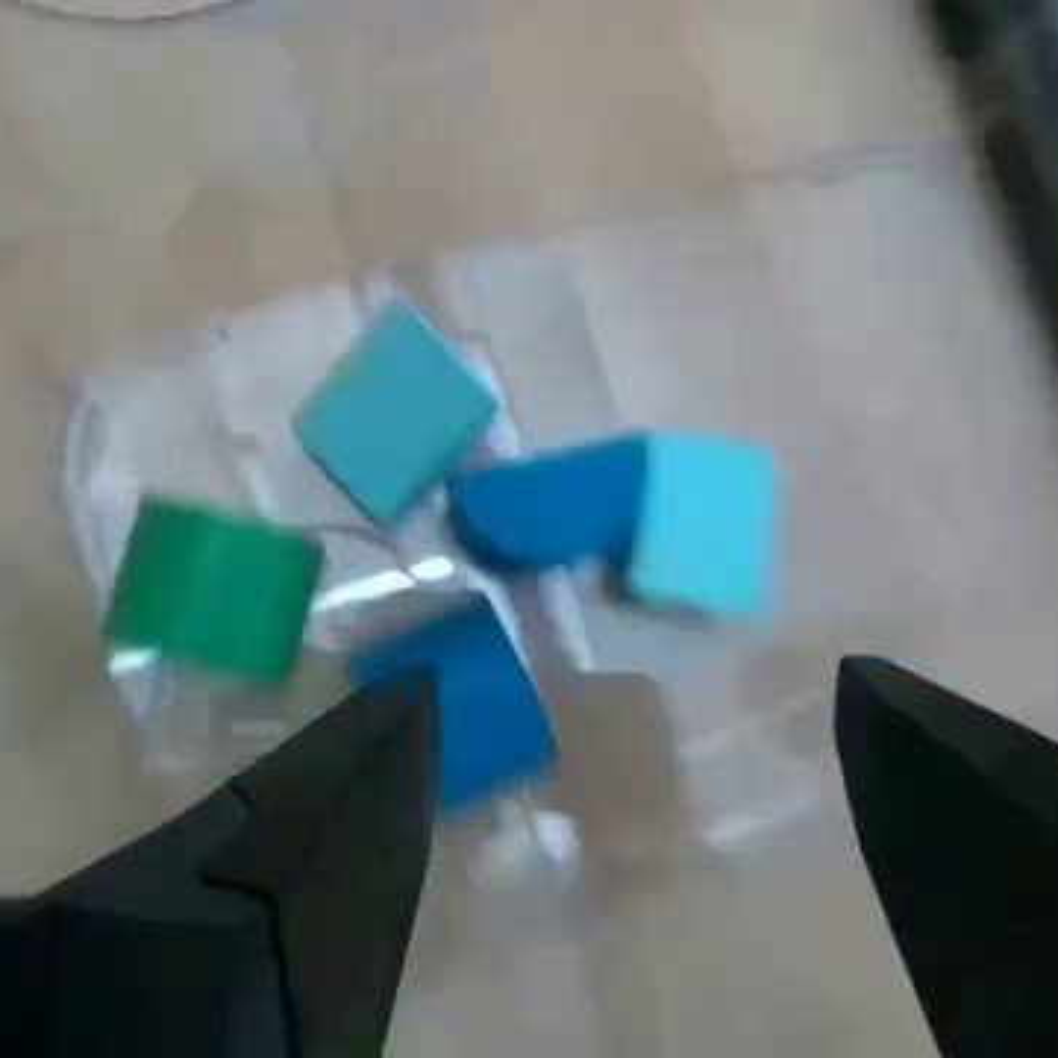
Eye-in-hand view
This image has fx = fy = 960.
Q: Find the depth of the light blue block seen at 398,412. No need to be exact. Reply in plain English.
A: Close to 191 mm.
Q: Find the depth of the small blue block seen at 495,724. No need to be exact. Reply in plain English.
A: Close to 185 mm.
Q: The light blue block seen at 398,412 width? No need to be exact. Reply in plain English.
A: roughly 35 mm
